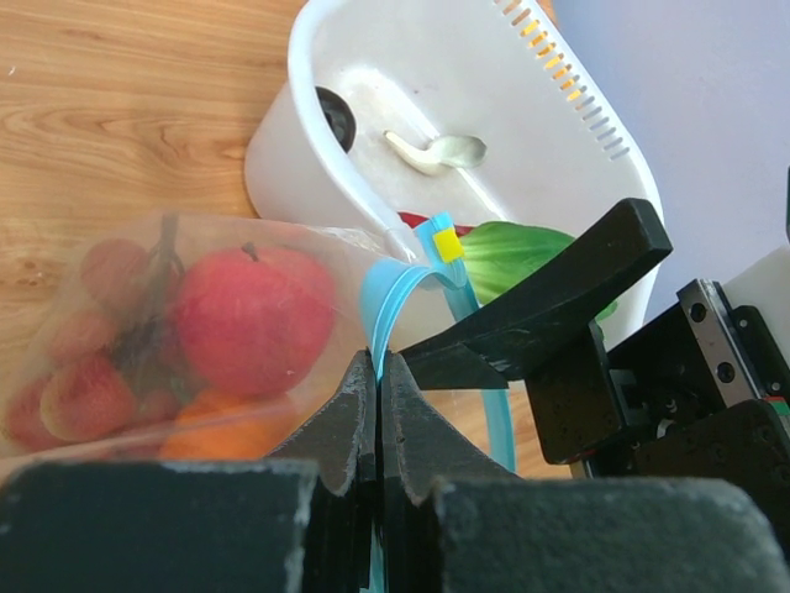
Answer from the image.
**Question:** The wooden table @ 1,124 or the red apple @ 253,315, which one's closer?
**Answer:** The red apple

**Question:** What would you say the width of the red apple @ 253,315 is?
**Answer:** 7.1cm

